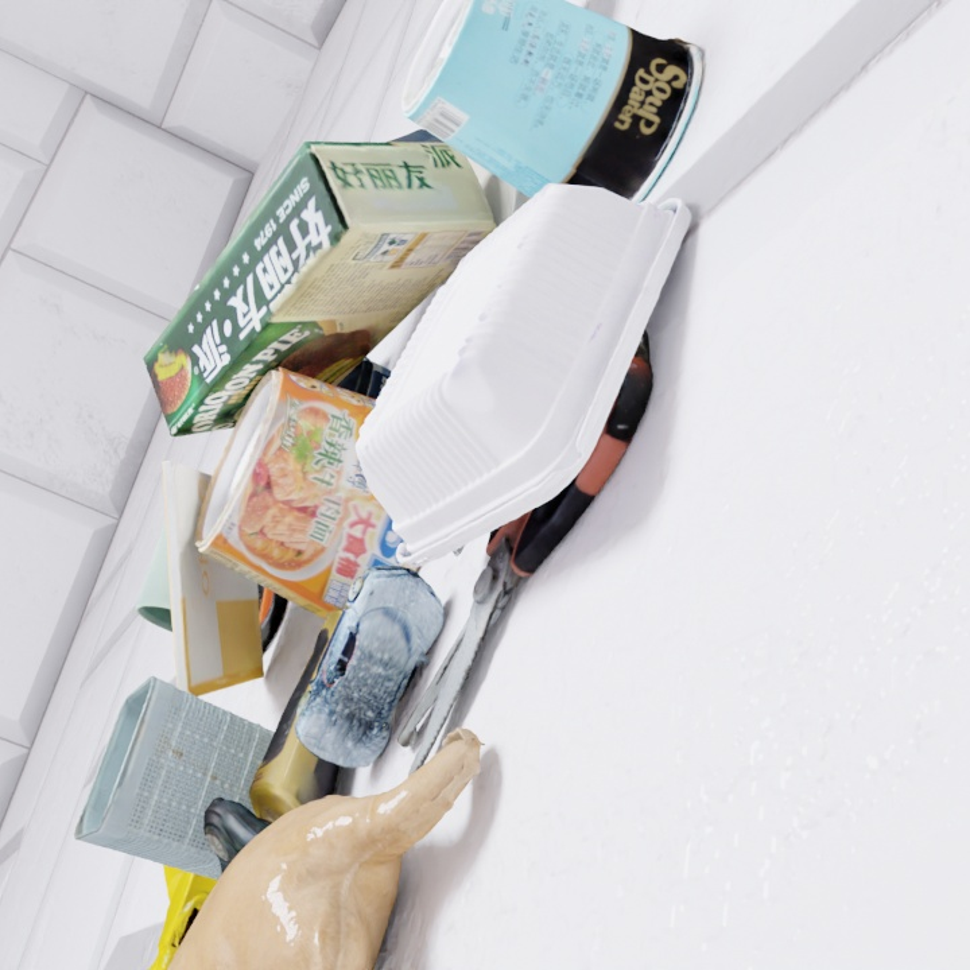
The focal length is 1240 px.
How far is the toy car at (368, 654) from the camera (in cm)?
61.8
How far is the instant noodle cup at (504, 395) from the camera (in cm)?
54.8
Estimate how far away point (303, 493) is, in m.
0.694
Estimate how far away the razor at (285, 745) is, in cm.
66.5
